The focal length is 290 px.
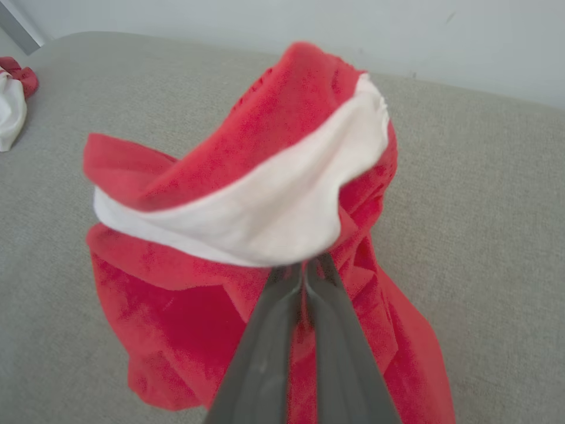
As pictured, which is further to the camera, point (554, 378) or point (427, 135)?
point (427, 135)

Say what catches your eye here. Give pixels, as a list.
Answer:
- crumpled red garment [245,194]

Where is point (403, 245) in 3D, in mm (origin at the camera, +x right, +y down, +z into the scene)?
(83, 23, 191)

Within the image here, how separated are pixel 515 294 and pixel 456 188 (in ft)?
0.271

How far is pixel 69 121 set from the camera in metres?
0.327

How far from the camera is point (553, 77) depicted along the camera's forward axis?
0.324m

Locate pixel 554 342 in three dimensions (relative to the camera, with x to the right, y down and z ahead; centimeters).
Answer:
(15.8, 7.7, 14.8)

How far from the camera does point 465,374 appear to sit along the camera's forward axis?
0.495 ft

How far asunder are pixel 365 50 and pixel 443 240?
355 millimetres

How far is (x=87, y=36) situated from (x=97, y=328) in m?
0.468

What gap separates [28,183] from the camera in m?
0.290

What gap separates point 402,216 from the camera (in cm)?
20.2

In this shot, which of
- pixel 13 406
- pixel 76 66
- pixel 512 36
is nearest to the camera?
pixel 13 406

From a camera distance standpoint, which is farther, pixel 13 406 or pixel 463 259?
pixel 13 406

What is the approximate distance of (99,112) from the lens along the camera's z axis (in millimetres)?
325

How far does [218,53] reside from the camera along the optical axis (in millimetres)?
363

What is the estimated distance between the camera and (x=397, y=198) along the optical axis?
0.210 meters

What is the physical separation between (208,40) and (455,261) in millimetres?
580
